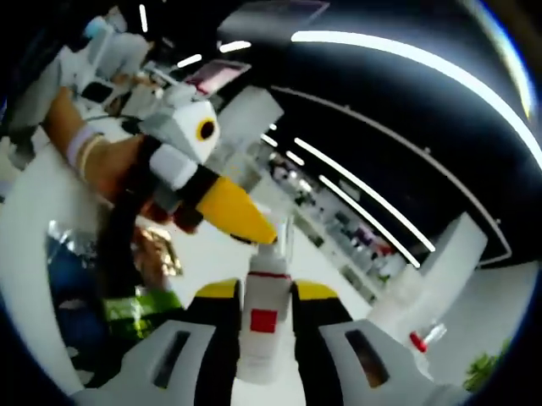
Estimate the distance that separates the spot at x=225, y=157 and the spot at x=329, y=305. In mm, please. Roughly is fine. 3682
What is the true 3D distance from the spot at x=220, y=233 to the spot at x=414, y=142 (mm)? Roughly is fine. 2749
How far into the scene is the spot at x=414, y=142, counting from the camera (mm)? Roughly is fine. 1823
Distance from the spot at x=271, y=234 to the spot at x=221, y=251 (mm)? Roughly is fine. 300
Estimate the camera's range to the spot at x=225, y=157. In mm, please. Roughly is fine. 3513
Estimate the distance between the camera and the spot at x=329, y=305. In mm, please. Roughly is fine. 77
